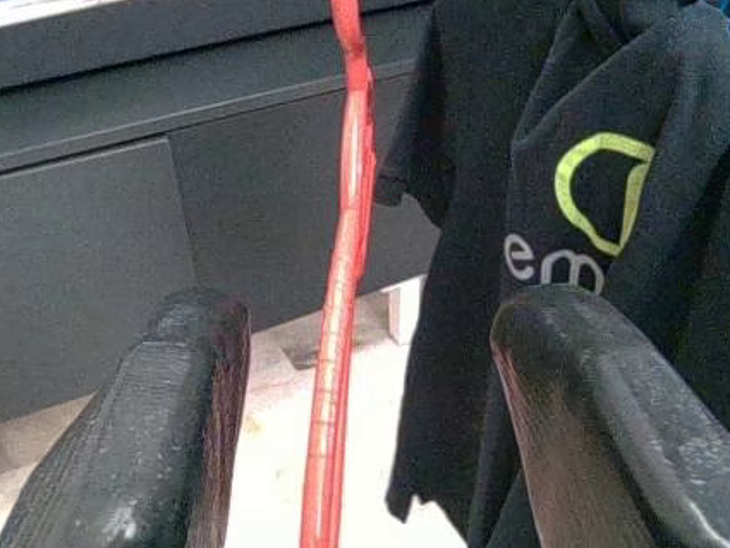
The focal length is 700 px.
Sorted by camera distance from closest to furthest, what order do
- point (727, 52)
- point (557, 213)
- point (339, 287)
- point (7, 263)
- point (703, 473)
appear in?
point (703, 473)
point (339, 287)
point (727, 52)
point (557, 213)
point (7, 263)

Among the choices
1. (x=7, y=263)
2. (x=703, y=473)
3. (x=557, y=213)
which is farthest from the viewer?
(x=7, y=263)

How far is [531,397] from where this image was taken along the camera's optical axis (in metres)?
0.09

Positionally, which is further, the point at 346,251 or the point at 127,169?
the point at 127,169

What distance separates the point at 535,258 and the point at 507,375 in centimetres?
29.9

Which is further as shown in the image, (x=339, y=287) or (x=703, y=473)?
(x=339, y=287)

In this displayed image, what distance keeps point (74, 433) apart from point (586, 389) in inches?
2.01

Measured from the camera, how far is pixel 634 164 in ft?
1.05

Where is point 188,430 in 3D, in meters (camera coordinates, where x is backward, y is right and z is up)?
(-0.063, -0.016, -0.014)

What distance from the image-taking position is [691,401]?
0.07m

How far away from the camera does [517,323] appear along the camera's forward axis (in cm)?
9.4

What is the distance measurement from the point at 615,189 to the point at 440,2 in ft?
0.48

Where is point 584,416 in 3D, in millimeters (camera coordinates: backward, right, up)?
(-72, 22, -15)

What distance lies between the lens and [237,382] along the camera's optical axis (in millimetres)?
90

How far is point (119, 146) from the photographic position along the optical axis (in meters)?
0.70

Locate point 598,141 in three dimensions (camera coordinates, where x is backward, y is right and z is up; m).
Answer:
(-0.326, 0.108, 0.061)

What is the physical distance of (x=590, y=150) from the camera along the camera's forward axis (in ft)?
1.09

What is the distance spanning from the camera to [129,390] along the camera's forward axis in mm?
67

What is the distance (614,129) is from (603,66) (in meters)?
0.03

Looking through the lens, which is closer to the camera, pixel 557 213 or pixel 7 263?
pixel 557 213

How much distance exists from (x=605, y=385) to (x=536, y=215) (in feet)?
1.02

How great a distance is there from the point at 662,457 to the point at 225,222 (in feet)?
2.53

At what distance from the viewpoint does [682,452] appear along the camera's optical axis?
63 millimetres
